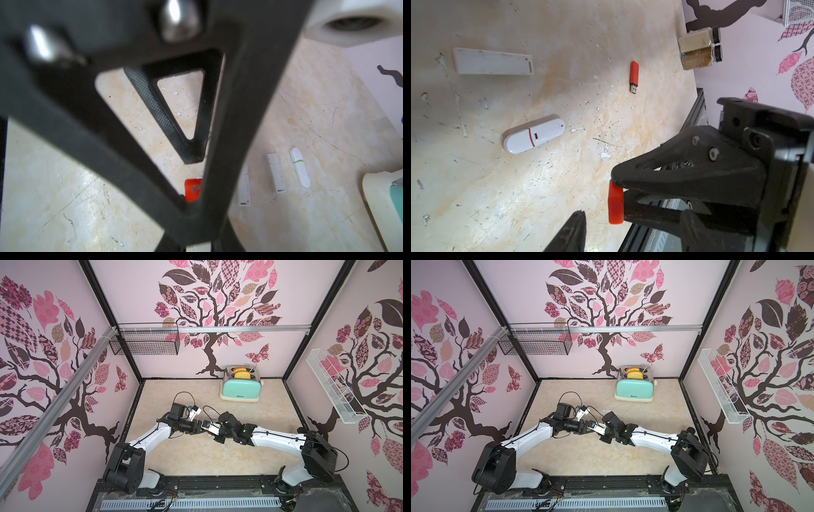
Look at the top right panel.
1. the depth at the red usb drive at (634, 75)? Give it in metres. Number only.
0.323
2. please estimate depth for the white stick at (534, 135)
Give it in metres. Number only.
0.186
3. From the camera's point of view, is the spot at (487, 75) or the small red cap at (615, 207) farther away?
spot at (487, 75)
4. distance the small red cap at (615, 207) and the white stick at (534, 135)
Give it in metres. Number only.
0.116
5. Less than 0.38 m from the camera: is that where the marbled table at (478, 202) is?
yes
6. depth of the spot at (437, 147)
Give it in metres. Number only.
0.142
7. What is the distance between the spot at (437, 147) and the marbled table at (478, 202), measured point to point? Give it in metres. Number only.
0.048
